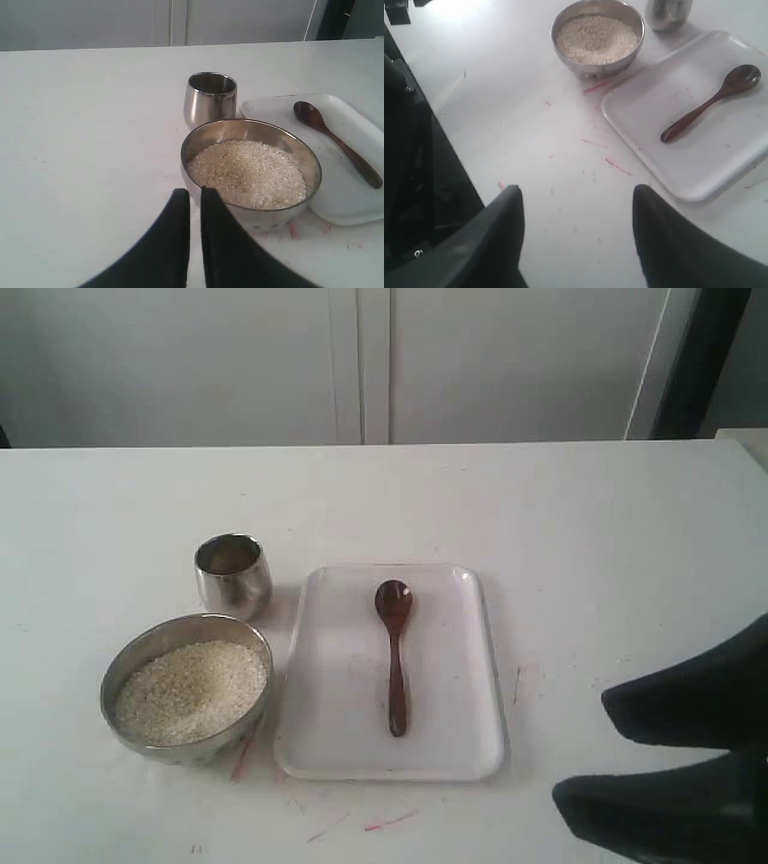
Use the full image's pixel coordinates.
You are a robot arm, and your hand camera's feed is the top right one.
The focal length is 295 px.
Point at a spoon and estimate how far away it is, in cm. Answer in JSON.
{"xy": [708, 104], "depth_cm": 44.1}
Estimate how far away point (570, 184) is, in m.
0.405
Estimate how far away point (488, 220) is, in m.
0.090
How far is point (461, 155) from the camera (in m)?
0.441
